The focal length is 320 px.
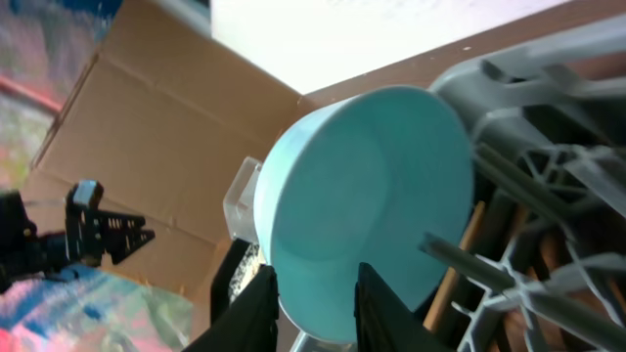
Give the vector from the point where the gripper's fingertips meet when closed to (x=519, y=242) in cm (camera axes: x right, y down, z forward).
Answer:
(13.3, 0.8, 10.4)

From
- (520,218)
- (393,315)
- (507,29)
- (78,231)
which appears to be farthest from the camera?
(78,231)

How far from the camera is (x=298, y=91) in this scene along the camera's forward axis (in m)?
1.09

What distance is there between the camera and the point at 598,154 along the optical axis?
0.380 ft

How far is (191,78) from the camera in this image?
3.324ft

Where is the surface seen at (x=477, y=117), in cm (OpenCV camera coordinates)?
(11.4, -3.9, 21.5)

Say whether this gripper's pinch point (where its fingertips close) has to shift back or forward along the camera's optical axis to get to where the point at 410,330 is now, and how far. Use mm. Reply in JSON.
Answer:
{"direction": "back", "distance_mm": 33}

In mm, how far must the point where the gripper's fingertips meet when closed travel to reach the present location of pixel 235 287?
678

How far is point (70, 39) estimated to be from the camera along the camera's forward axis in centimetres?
91.6

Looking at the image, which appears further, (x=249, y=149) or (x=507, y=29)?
(x=249, y=149)

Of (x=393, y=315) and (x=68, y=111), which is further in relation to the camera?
(x=68, y=111)

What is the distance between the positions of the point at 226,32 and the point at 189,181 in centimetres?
48.1

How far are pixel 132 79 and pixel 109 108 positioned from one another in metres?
0.11

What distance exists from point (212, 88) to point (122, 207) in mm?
477

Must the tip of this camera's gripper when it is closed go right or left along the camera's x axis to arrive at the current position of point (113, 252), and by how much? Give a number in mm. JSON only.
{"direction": "left", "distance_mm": 325}

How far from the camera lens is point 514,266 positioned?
0.20 metres

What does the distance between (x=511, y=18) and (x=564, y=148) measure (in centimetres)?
20.1

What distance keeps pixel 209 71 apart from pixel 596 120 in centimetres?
102.5

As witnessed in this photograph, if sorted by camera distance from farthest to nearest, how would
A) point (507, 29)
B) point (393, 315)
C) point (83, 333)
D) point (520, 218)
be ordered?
point (83, 333) → point (507, 29) → point (520, 218) → point (393, 315)

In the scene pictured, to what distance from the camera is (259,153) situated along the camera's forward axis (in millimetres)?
1106

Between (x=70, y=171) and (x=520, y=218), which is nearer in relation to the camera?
(x=520, y=218)

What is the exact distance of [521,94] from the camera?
0.18m

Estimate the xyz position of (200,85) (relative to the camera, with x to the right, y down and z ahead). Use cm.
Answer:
(-35.6, -28.8, 102.3)

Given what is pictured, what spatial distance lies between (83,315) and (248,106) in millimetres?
887

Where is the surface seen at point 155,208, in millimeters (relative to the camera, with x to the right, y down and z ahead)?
(-506, 112, 1031)

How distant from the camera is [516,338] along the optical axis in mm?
184

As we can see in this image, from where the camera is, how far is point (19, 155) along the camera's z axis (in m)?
0.92
